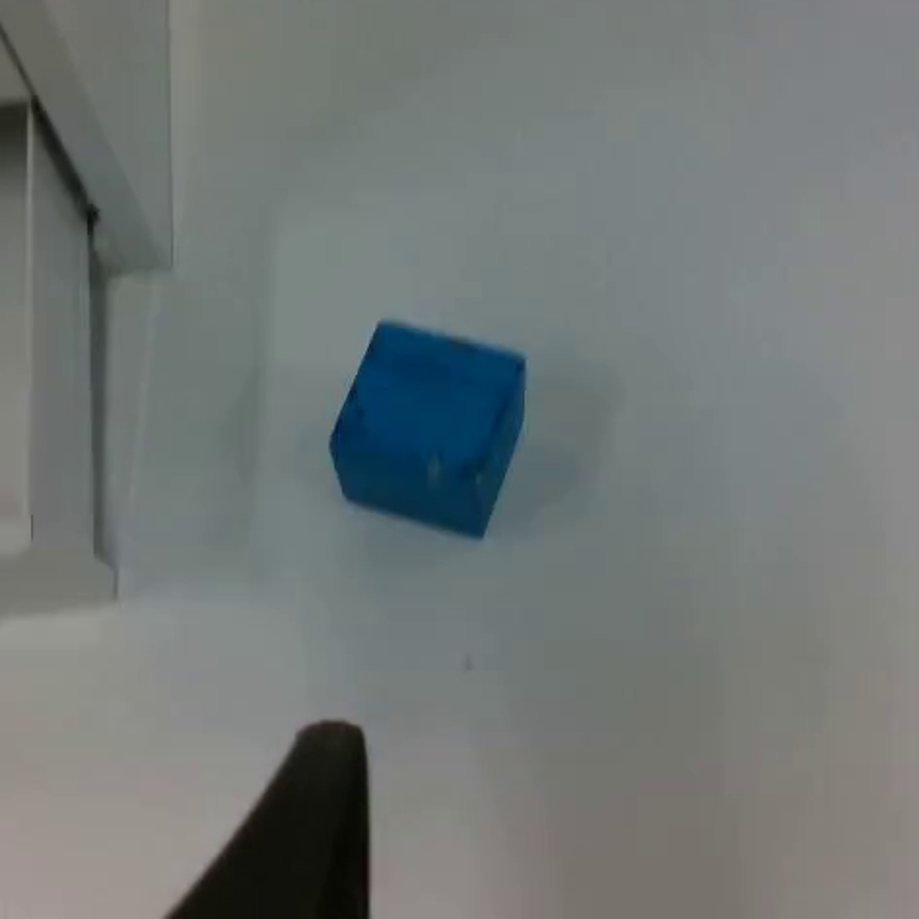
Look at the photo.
How wide is the blue block, for grasping purposes in millimetres?
Answer:
60mm.
What's the z-distance of the blue block from the camera in millimetres?
Answer:
363mm.
